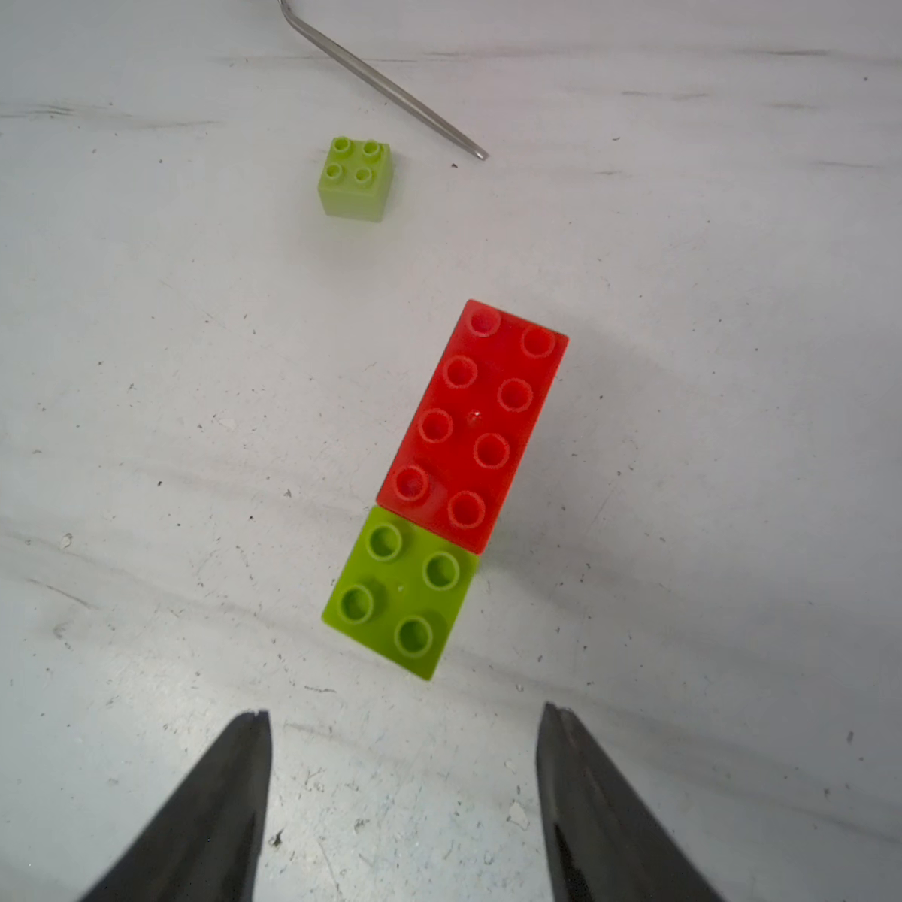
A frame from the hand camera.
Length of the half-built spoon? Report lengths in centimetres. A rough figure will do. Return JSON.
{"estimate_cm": 9}
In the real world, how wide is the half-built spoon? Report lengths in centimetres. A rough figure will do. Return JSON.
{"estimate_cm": 3}
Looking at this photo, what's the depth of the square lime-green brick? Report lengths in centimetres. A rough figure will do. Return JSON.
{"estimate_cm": 13}
